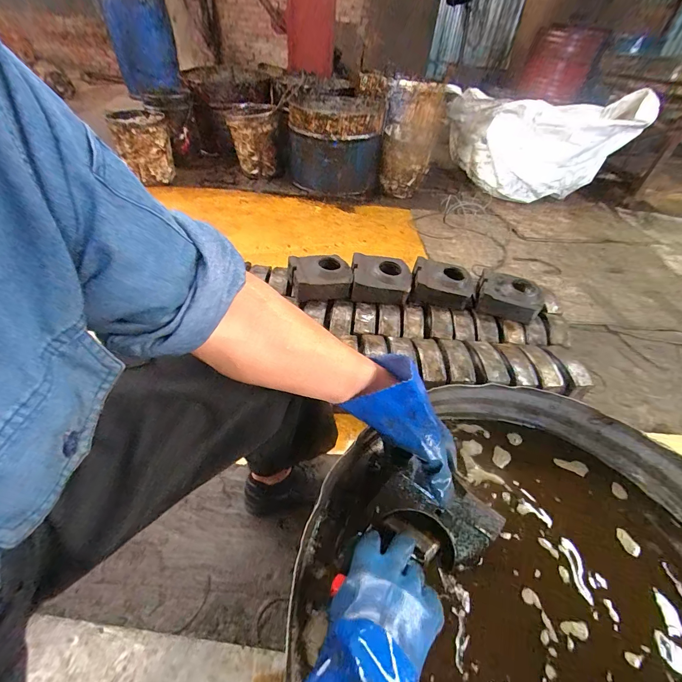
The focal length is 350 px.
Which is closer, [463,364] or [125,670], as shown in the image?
[125,670]

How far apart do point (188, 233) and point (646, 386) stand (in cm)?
153.2

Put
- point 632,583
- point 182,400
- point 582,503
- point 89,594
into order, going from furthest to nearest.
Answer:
1. point 89,594
2. point 582,503
3. point 632,583
4. point 182,400

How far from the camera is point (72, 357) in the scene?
248 millimetres

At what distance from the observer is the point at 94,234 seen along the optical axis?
22.2cm

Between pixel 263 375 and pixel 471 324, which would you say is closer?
pixel 263 375

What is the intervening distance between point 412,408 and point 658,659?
403 millimetres

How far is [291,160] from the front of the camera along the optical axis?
223.2cm

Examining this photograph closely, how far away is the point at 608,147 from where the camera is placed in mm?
2100

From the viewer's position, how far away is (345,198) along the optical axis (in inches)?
87.85

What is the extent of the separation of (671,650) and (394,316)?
843 millimetres

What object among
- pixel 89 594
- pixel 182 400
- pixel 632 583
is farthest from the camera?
pixel 89 594

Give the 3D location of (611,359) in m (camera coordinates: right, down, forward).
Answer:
(1.003, 0.069, 1.301)

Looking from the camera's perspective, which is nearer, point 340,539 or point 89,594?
point 340,539

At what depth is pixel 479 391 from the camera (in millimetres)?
576

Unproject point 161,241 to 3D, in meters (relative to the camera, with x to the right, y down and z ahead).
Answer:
(-0.133, -0.074, 0.261)

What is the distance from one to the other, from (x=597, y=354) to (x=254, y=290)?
1430 millimetres

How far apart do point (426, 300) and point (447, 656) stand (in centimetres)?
89.1

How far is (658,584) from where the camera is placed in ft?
1.491

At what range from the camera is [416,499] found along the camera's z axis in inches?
18.14

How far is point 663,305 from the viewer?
1.678 meters

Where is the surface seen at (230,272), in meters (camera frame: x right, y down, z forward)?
(-0.098, -0.061, 0.311)

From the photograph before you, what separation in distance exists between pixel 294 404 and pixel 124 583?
18.40 inches
